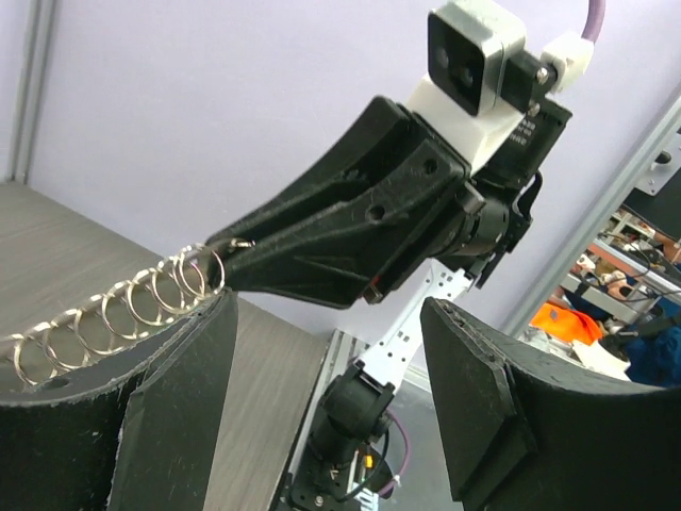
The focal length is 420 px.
900 mm: is pixel column 47, row 281 farther than that from the camera? nope
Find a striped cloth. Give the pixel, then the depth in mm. not visible
Measure how far the coil at column 106, row 316 and pixel column 276, row 177 are from each other. 640 mm
